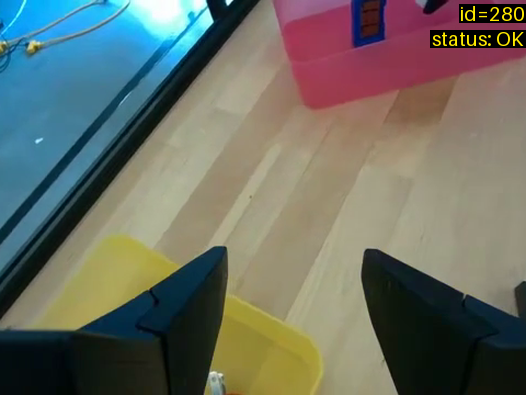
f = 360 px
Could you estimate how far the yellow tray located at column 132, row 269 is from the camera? around 29.1 cm
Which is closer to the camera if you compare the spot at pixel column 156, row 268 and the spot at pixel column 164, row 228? the spot at pixel column 156, row 268
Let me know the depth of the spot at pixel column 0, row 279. around 33.1 cm
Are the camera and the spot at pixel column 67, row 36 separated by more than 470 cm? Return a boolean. false
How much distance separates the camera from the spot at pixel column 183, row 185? around 36.3 cm
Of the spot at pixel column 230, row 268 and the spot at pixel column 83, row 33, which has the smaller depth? the spot at pixel column 230, row 268
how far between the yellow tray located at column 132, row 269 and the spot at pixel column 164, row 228 around 5.9 cm
